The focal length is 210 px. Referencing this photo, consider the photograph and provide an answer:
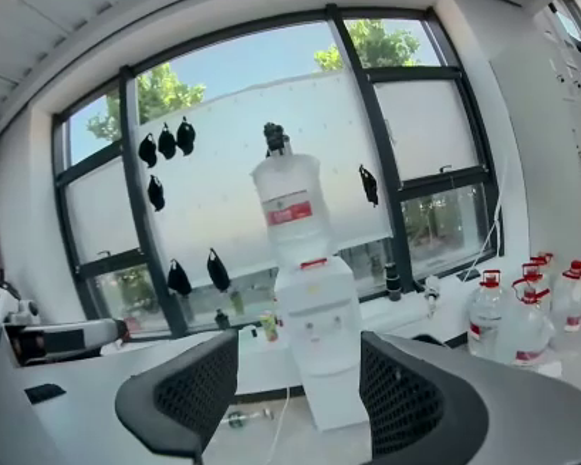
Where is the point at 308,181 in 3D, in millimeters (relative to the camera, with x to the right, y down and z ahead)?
(69, -190, 778)

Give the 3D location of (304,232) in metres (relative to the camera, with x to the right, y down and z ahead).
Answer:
(0.052, 0.000, 0.781)

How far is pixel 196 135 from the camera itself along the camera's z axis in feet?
4.38

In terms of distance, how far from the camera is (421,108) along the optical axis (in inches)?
49.32

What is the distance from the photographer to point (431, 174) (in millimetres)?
1290

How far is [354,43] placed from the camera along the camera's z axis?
124.9 cm

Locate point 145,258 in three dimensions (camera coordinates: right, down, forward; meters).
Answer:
(-1.016, 0.182, 1.333)

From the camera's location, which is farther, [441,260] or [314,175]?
[441,260]

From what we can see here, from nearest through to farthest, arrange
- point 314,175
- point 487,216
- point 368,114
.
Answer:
point 314,175 < point 368,114 < point 487,216

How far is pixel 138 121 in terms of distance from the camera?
133.2cm

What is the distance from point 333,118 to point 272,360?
1548 millimetres

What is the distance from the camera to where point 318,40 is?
4.131 ft

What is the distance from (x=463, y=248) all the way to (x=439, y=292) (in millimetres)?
576

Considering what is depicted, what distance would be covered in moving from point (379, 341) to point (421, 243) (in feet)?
5.21

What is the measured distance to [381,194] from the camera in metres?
1.32

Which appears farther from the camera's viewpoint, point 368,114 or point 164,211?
point 164,211

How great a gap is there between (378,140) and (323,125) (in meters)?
0.37

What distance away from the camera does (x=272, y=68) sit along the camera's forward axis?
50.85 inches

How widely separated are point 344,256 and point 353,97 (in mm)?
1104

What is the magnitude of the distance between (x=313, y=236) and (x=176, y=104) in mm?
1428

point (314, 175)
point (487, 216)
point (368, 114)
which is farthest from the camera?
point (487, 216)

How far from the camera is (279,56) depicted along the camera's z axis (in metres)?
1.28

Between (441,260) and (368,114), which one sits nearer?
(368,114)
